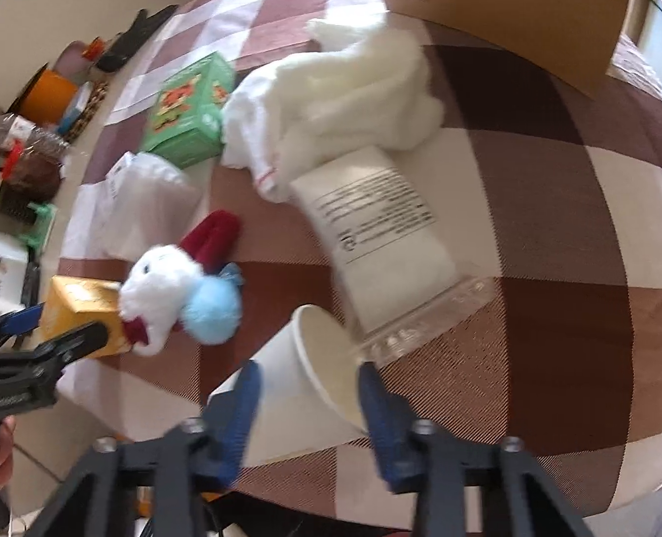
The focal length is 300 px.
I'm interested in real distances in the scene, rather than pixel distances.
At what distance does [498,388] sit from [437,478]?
9.3 centimetres

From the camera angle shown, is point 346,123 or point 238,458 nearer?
point 238,458

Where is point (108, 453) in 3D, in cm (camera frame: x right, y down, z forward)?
(-6.0, 5.0, 5.5)

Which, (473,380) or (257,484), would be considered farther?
(257,484)

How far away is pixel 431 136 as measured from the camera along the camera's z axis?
174 mm

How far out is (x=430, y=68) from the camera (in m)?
0.187

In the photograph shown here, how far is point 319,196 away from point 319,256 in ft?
0.122

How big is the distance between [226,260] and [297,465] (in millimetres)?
147

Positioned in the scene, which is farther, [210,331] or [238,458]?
[210,331]

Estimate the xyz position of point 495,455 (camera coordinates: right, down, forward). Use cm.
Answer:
(4.9, 5.3, 6.6)

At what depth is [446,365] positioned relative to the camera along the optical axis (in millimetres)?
140

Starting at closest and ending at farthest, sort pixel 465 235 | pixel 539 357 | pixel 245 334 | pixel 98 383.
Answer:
1. pixel 539 357
2. pixel 465 235
3. pixel 245 334
4. pixel 98 383

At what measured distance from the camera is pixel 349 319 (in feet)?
0.545

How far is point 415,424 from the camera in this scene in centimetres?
7.8

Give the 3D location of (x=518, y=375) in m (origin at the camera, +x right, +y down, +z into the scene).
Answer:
(0.095, 0.051, 0.125)

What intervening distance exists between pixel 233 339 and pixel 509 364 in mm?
170

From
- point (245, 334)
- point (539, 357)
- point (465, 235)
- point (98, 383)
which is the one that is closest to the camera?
point (539, 357)

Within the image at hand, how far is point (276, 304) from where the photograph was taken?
7.37 inches

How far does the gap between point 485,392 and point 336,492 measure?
0.335 feet

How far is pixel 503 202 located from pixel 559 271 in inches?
1.94

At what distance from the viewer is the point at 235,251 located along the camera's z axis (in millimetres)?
211

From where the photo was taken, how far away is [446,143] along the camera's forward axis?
169 millimetres

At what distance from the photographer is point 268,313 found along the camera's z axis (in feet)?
0.616
